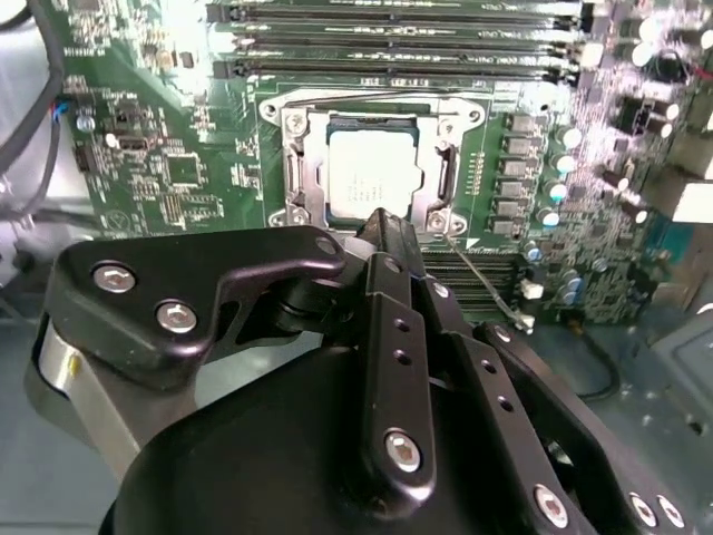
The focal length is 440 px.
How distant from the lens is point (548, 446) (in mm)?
102

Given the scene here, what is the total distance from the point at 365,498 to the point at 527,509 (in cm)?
2.4

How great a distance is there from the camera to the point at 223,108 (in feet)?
0.673

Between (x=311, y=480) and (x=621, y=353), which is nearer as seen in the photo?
(x=311, y=480)

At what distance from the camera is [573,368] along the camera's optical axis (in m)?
0.234

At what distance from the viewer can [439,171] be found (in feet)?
0.699

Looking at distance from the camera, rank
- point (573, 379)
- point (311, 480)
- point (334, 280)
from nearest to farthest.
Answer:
point (311, 480) < point (334, 280) < point (573, 379)

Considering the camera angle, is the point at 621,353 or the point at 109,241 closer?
the point at 109,241

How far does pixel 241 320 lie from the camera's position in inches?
3.98

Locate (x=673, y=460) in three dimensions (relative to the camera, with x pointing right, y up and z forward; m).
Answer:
(0.134, -0.083, 0.183)

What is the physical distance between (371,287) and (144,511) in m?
0.068

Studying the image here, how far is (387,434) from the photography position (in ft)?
0.217

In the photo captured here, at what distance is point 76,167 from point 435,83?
0.191m

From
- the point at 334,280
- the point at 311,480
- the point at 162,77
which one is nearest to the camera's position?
the point at 311,480

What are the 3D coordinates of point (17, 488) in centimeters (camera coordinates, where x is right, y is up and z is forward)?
(-13.3, -8.8, 17.1)

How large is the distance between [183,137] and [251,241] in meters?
0.137

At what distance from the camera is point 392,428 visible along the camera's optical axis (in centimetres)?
6.7

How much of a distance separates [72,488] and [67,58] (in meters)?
0.182

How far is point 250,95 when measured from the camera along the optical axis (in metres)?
0.202

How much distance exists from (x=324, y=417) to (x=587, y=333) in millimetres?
220

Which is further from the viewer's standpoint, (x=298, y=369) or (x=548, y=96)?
(x=548, y=96)

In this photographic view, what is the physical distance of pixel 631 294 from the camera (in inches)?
10.00

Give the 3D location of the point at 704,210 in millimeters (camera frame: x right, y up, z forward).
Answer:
(157, 24, 196)
